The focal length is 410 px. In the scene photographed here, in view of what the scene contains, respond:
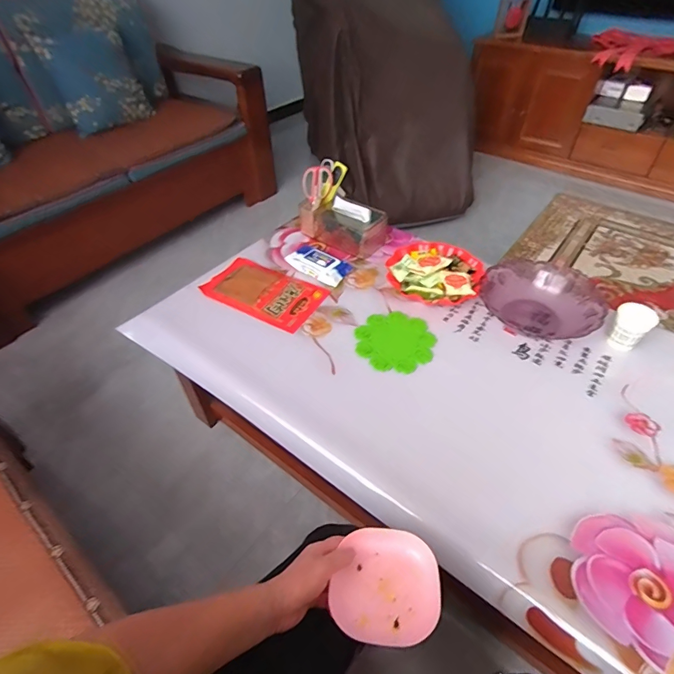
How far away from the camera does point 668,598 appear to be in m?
0.550

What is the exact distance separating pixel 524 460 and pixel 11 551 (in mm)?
834

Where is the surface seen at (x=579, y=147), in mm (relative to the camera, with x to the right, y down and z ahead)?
(1290, -1009, 2183)

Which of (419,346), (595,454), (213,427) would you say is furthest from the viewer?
(213,427)

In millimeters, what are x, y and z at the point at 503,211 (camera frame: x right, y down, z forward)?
(832, -628, 2052)

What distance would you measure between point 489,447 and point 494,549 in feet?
0.556

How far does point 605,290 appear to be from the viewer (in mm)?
1625

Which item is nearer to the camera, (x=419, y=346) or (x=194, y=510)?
(x=419, y=346)

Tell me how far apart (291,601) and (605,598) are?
43.0 cm

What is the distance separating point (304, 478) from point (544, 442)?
0.611 meters

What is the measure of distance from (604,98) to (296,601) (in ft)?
8.998

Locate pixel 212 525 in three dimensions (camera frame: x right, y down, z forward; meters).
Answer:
(-0.331, 0.501, 1.090)

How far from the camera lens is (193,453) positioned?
1.198 meters

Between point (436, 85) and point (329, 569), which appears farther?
point (436, 85)

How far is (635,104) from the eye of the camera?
2.063 metres

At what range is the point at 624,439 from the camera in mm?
713

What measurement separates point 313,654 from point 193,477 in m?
0.717

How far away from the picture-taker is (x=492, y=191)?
86.43 inches

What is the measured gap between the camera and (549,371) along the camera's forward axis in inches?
32.47

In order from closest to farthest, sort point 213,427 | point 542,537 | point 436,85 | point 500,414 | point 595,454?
point 542,537 < point 595,454 < point 500,414 < point 213,427 < point 436,85

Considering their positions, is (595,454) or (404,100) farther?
(404,100)

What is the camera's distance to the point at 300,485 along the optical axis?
42.79 inches

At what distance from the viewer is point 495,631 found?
2.677 feet
